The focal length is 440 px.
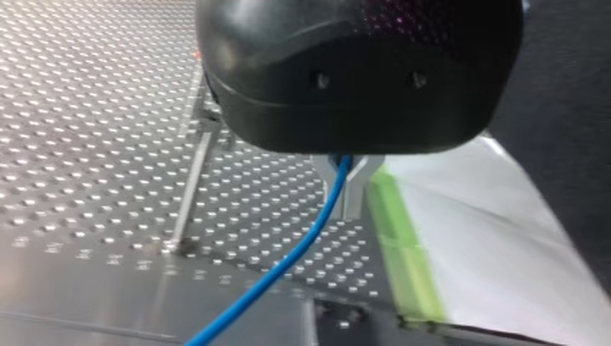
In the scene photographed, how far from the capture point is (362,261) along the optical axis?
412mm

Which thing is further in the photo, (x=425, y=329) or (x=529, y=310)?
(x=529, y=310)

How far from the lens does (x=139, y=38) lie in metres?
0.565

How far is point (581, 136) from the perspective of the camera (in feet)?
2.300

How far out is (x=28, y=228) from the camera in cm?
30.6

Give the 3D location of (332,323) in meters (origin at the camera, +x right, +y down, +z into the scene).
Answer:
(0.017, 0.106, 0.339)

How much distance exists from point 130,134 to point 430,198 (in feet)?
1.164

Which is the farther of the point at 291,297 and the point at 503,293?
the point at 503,293

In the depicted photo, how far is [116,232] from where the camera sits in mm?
331

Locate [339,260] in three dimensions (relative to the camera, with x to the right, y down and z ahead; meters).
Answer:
(0.027, 0.068, 0.403)

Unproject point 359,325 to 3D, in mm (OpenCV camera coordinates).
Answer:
(39, 110, 349)

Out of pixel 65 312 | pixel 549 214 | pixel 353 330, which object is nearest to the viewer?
pixel 65 312

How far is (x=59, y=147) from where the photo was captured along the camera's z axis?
37.4cm

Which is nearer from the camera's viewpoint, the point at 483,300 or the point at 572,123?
the point at 483,300

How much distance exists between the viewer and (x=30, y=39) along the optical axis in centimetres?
47.2

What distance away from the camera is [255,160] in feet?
1.528

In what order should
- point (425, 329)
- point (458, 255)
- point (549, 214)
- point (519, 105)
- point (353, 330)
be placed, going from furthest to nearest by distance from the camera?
point (519, 105), point (549, 214), point (458, 255), point (425, 329), point (353, 330)

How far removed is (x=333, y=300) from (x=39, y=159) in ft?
0.873

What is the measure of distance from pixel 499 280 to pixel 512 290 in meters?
0.016

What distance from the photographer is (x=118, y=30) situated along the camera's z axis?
55.9 cm

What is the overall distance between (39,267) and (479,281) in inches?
15.70

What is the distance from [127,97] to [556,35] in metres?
0.713

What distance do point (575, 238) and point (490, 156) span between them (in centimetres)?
20.5
